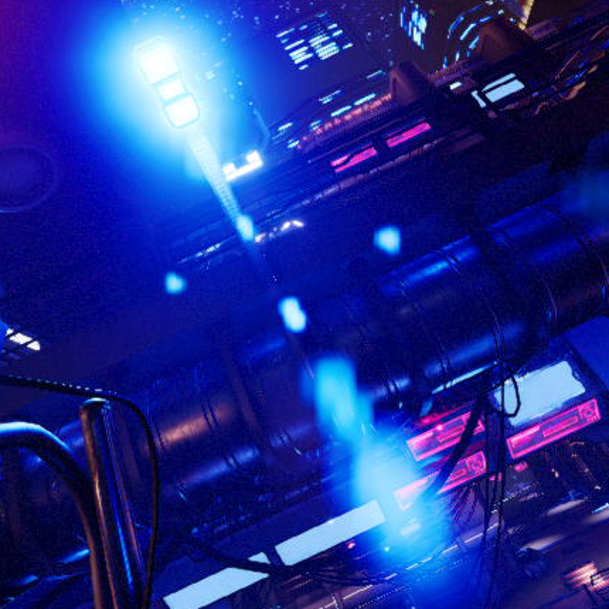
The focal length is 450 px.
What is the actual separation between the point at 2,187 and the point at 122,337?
27.4m

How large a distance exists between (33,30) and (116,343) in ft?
202

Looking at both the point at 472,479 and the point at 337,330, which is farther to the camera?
the point at 472,479

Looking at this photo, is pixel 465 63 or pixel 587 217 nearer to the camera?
pixel 587 217

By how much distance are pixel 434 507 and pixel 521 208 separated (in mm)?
35942

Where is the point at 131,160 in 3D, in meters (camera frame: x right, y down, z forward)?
(-28.76, -23.91, 70.80)

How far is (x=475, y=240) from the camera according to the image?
5.81 m

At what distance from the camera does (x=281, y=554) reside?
19.5 meters

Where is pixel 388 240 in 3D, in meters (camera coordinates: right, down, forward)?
(1.06, -0.86, 5.90)

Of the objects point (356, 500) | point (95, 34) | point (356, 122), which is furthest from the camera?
point (356, 122)

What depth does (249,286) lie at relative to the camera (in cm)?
577

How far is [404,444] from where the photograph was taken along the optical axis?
762 inches

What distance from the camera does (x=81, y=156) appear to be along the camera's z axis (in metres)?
55.0

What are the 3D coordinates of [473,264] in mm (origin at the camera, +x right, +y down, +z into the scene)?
(2082, -537, 5828)

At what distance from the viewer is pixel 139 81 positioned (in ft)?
198

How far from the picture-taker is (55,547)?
5.62 m

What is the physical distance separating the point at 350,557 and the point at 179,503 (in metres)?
2.53

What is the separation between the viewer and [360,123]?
69021 millimetres

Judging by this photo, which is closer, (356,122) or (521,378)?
(521,378)

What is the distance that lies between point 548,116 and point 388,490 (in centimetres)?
1656

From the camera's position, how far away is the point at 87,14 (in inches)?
1954

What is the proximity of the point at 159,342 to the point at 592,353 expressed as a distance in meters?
19.7

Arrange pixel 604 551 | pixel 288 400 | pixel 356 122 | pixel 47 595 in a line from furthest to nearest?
pixel 356 122 → pixel 604 551 → pixel 47 595 → pixel 288 400
